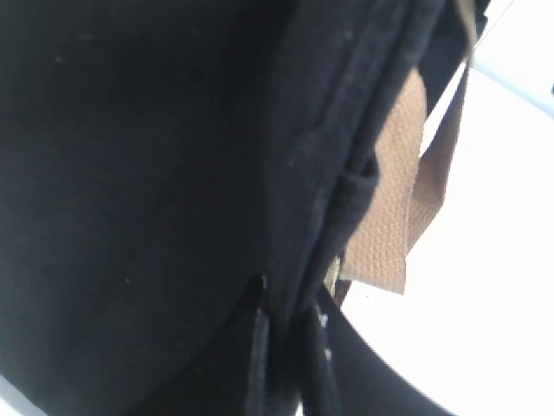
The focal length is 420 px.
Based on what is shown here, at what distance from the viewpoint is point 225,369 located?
74mm

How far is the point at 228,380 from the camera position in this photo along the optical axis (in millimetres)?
71

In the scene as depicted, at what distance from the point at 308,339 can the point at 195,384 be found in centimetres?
2.5

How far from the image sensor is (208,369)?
0.244 feet

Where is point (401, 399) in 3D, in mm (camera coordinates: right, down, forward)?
(19, 31, 66)

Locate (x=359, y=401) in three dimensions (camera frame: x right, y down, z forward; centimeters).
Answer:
(1.2, 3.1, 6.5)

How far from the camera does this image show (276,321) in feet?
0.31

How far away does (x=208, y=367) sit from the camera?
0.07 meters

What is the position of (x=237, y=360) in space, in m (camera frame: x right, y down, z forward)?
(-0.008, 0.030, 0.077)

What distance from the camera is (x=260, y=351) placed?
81 mm

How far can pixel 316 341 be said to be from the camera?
8.4 centimetres

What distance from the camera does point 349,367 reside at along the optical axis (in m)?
0.07

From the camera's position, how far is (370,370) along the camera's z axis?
0.07 meters
